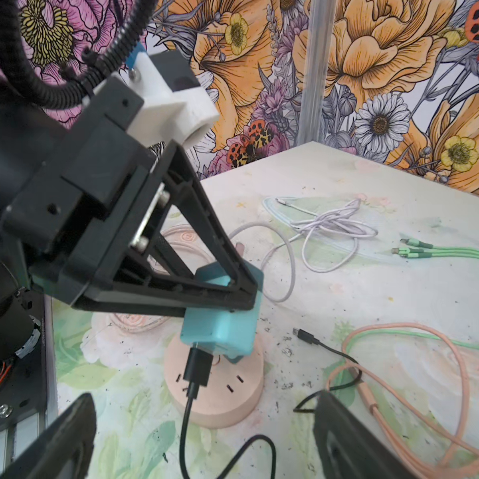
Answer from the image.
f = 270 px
Could you estimate how far the teal charger located at (221,330) is from the fingertips of the gripper?
roughly 1.6 inches
